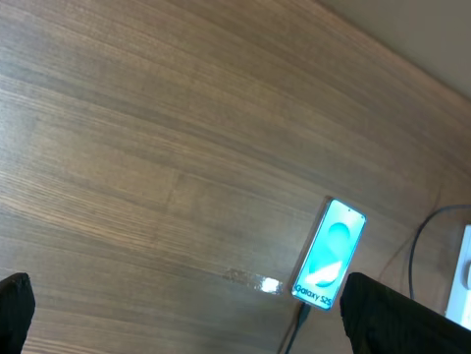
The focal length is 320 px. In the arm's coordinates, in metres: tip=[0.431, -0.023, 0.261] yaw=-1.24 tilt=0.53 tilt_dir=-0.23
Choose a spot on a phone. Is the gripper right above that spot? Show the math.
Phone: pixel (342, 221)
Spot straight below the gripper: (116, 205)
Gap right in the image ≈ 0.310 m
Gap up in the image ≈ -0.030 m
Image right, in the arm's axes = (cos(yaw), sin(yaw)) = (cos(-1.24), sin(-1.24)) = (0.325, -0.946)
Image up, in the arm's axes = (-sin(yaw), cos(yaw)) = (0.946, 0.325)
Move = gap right × image right + gap up × image up = 0.310 × (0.325, -0.946) + (-0.030) × (0.946, 0.325) = (0.072, -0.303) m
Target = tip + move = (0.431, -0.023) + (0.072, -0.303) = (0.503, -0.326) m
Distance to move = √(0.072² + (-0.303)²) = 0.311 m
Lined up (within 0.02 m)? 0.311 ≥ 0.02, so no
